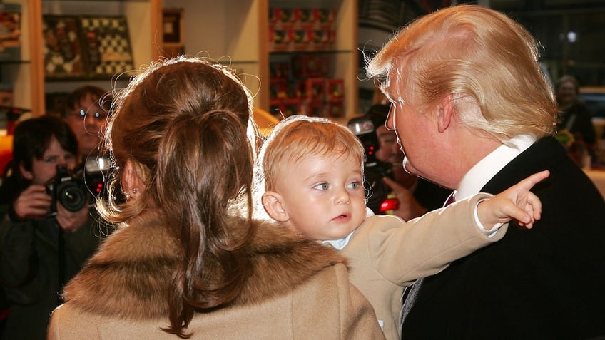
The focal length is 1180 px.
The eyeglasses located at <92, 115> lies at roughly 147.8 inches from the camera.
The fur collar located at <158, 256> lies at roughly 75.3 inches from the camera.
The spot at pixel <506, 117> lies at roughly 87.1 inches from the camera.
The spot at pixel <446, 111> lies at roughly 89.4 inches from the camera.
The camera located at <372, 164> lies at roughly 118.3 inches from the camera.
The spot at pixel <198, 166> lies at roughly 75.1 inches from the camera.
